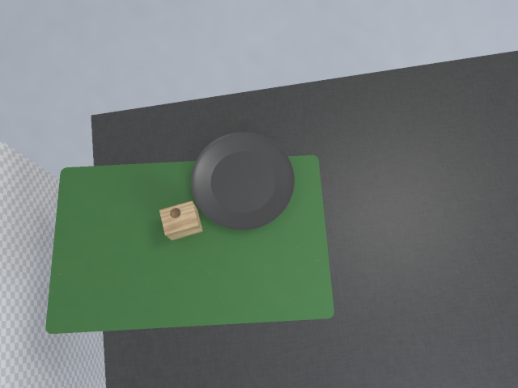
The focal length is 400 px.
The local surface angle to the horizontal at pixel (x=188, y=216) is 0 deg.
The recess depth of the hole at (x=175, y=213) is 0.02m.
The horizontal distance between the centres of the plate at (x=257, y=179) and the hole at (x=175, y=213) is 0.18m.
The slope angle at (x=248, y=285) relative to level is 0 deg.
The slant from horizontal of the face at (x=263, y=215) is 17 deg.
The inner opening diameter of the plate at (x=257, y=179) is 0.26m.
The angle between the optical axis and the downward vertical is 17 deg.
